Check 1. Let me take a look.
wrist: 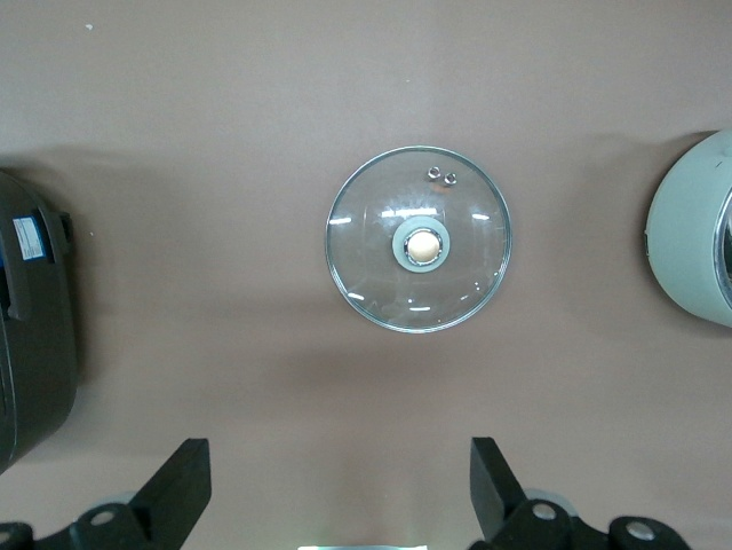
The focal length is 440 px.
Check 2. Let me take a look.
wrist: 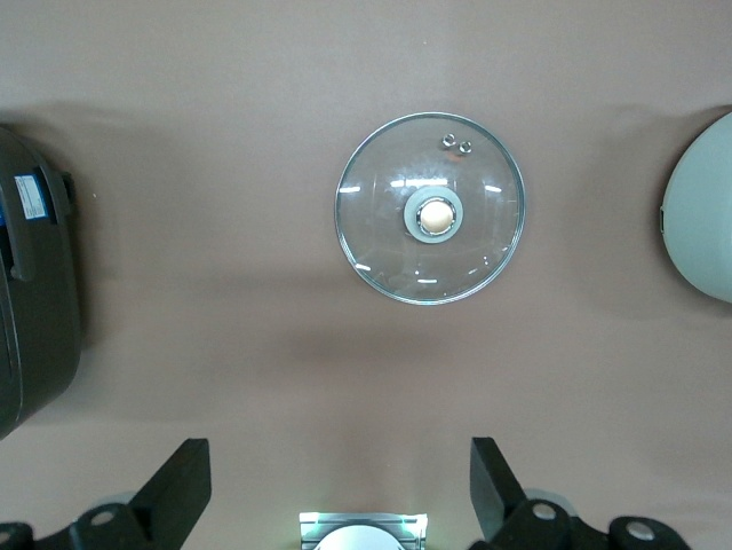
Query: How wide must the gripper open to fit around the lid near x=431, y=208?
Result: Around 23.7 cm.
